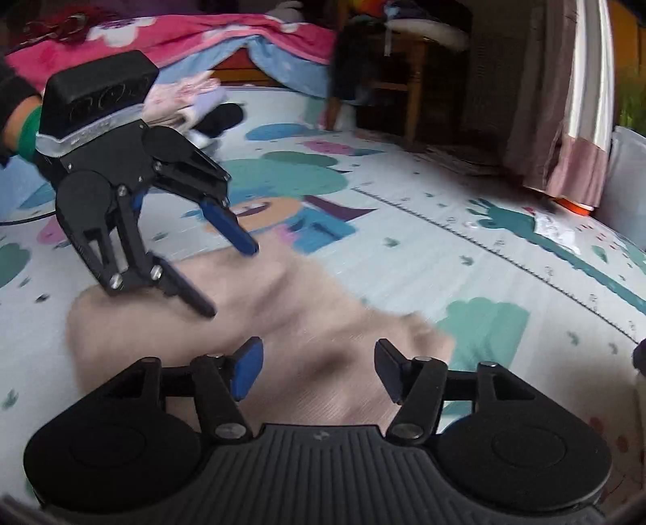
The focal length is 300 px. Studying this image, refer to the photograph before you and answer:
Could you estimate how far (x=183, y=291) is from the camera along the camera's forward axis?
0.613 ft

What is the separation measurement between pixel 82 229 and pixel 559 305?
1.660ft

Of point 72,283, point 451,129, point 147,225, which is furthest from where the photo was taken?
point 451,129

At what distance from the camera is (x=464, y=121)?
1.089 metres

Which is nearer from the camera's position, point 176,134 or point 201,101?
point 176,134

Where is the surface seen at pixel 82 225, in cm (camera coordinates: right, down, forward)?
(-13.8, -2.9, 13.5)

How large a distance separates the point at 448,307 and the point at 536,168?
0.408m

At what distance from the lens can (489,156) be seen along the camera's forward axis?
0.875 meters

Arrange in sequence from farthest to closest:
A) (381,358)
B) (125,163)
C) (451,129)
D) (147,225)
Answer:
(451,129)
(147,225)
(125,163)
(381,358)

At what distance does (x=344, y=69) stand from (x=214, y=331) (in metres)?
1.118

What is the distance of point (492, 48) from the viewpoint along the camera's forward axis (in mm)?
803

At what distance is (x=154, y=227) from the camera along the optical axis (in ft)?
1.350

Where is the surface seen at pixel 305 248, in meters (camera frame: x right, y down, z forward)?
(-0.015, -0.032, 0.381)

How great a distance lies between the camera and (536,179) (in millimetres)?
451

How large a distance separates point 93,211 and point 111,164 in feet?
0.121

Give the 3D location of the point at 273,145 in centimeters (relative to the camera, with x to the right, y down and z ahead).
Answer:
(-13.5, -39.1, 85.3)

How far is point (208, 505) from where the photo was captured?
3.4 cm

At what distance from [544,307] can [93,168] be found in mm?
482

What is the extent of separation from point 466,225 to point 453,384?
47.1 cm

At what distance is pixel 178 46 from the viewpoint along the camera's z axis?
22.85 inches

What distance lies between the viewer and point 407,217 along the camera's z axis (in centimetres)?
48.5

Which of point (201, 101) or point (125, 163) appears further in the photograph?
point (201, 101)

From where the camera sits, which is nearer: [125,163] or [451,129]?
[125,163]
